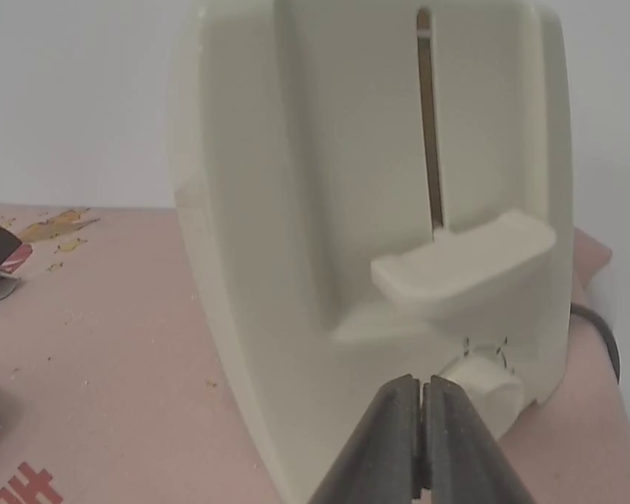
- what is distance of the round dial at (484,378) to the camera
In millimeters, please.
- Close to 100 mm.
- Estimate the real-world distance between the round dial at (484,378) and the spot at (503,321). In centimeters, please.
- Close to 2.2 cm.
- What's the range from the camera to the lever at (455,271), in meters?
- Somewhere near 0.085 m.
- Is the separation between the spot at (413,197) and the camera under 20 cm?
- Yes
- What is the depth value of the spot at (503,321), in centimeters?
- 11.2 cm, roughly.
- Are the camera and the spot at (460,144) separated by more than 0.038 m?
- Yes
